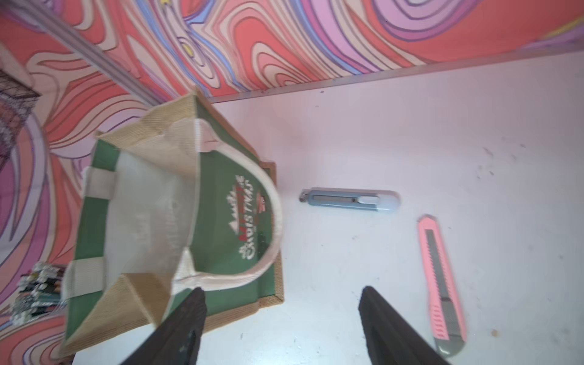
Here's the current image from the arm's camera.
Could you tell me how far apart the spot at (424, 54) and the spot at (235, 180) really are? [centimetres] Format: JSON
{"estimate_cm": 42.4}
What depth does the camera see the spot at (168, 165) at? [centimetres] Format: JSON
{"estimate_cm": 35.7}
Depth reading at the spot at (226, 182)? [centimetres] Format: JSON
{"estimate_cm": 25.4}
Estimate how far from the lens the spot at (424, 54) is. [centimetres] Format: JSON
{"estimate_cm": 39.3}
